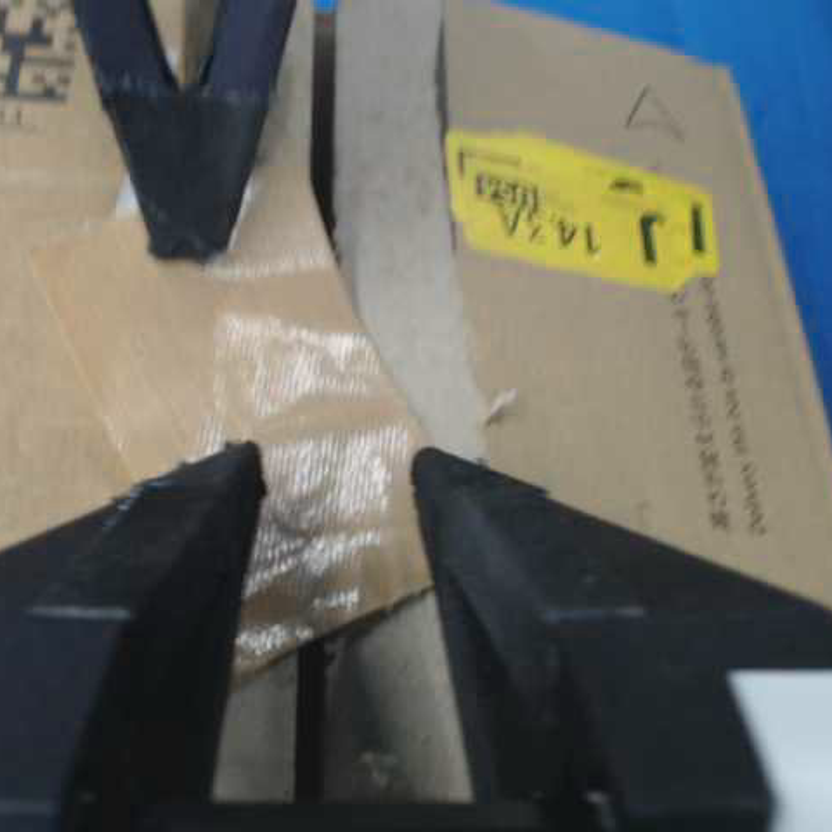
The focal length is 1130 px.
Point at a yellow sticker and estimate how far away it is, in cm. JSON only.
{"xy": [538, 200], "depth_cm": 23.2}
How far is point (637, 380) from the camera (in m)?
0.215
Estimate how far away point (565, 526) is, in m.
0.122
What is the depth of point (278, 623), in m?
0.172
